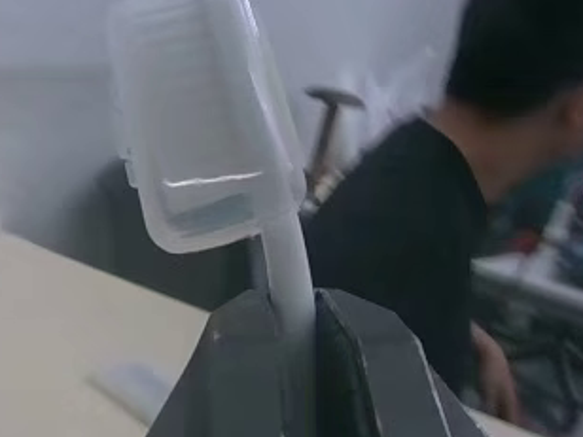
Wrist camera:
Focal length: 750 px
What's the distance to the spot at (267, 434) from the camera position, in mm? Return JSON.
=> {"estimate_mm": 63}
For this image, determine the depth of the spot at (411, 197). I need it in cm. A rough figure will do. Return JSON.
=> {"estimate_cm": 86}
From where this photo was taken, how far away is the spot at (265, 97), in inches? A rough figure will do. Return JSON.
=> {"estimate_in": 4}
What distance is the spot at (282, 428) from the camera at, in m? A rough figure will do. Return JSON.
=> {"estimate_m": 0.06}
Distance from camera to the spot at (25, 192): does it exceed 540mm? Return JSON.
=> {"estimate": true}
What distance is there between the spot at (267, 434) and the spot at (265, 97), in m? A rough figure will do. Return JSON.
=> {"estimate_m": 0.06}
